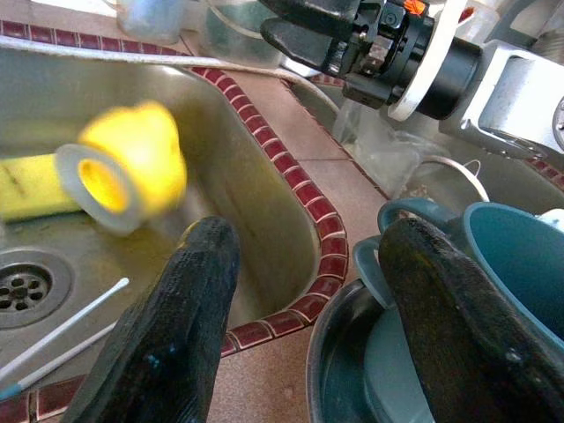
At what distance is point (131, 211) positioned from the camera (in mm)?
347

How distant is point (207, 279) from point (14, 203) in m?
0.360

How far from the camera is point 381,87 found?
209 mm

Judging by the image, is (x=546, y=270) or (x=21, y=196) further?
(x=21, y=196)

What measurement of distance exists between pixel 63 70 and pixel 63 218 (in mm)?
148

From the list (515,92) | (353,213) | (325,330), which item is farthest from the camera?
(353,213)

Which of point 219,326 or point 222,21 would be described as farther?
point 222,21

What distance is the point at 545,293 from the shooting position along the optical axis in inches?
6.10

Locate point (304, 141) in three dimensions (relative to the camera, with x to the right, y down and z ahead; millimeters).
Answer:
(22, -67, 335)

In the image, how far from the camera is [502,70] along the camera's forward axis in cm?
19.8

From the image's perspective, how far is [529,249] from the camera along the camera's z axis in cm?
15.6

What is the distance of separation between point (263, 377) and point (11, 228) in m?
0.320

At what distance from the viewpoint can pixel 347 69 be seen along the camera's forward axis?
0.212 meters

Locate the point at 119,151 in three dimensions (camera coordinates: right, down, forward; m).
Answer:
(-0.137, -0.051, 0.299)

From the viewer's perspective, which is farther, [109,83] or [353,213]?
[109,83]

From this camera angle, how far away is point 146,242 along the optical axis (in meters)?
0.385

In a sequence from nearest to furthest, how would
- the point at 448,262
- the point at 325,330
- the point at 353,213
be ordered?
1. the point at 448,262
2. the point at 325,330
3. the point at 353,213

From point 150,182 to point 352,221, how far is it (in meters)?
0.182

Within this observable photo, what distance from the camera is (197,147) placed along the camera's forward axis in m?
0.406

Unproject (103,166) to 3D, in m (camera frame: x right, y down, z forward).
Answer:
(-0.157, -0.040, 0.311)

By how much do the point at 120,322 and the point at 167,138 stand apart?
289 mm

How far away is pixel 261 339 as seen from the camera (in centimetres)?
16.9
